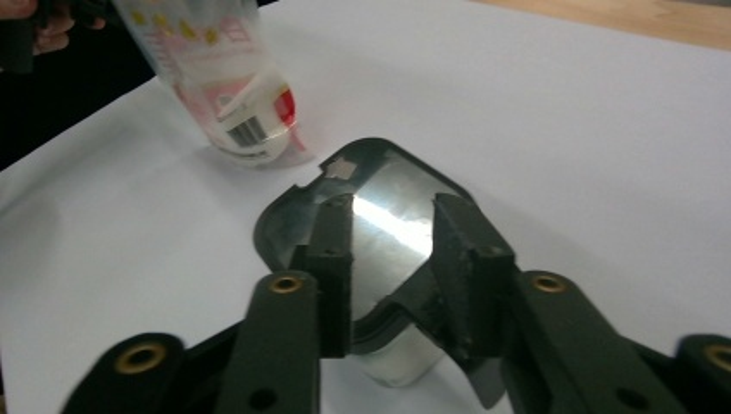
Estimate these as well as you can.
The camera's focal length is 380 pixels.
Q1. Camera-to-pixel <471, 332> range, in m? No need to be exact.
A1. 0.08 meters

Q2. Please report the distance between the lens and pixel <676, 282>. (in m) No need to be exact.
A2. 0.18 meters

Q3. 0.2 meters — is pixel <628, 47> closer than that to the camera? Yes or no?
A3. no

